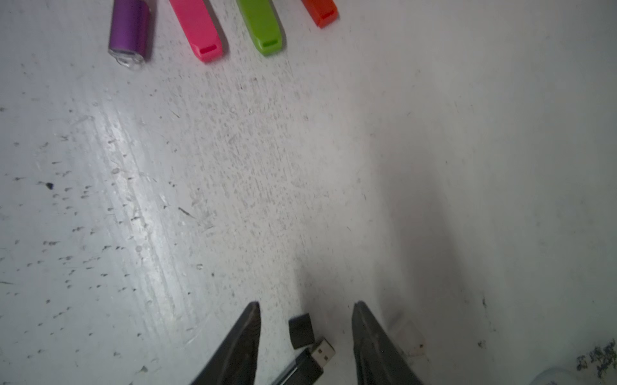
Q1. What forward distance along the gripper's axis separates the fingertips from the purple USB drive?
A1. Around 8.6 cm to go.

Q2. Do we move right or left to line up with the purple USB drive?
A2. Going by the photo, left.

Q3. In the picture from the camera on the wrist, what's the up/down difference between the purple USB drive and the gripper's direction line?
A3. I'd say 11.1 cm up.

